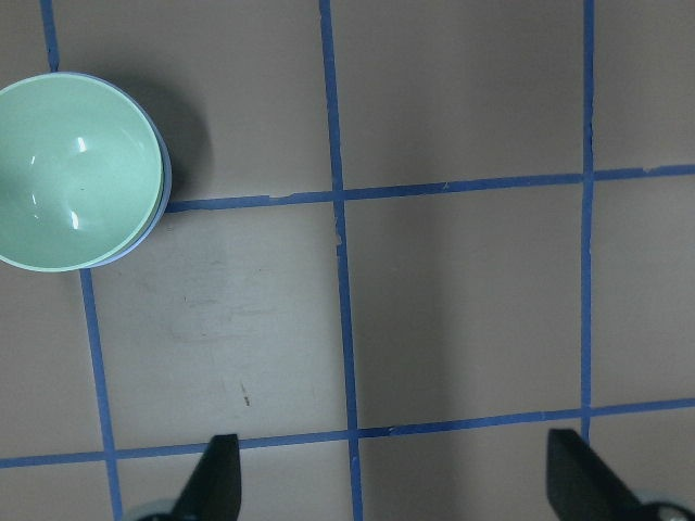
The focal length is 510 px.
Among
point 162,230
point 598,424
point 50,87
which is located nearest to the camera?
point 50,87

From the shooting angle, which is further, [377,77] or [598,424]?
[598,424]

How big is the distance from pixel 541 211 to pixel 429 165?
118 mm

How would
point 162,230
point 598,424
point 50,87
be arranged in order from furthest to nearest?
1. point 598,424
2. point 162,230
3. point 50,87

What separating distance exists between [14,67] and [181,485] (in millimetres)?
423

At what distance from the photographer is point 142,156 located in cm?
44.6

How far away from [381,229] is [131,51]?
269mm

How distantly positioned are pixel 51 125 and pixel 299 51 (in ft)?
0.716

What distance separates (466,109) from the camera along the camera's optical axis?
0.461 metres

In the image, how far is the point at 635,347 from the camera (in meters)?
0.529

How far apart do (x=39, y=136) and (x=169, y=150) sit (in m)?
0.104

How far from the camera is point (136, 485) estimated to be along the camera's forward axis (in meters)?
0.518

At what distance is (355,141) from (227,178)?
0.122 m

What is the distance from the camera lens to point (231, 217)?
0.472 metres

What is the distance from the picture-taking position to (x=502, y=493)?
0.550 metres

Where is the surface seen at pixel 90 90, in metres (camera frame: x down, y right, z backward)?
(-0.133, -0.209, -0.399)

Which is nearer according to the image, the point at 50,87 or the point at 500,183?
the point at 50,87

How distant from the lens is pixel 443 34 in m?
0.445

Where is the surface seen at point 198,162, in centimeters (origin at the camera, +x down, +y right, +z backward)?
(-8.8, -14.3, -46.0)

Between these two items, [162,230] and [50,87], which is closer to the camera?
[50,87]

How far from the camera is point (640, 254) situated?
50.5 centimetres

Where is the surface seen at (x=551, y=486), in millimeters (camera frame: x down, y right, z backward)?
(63, 53, -139)

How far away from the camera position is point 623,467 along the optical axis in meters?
0.556
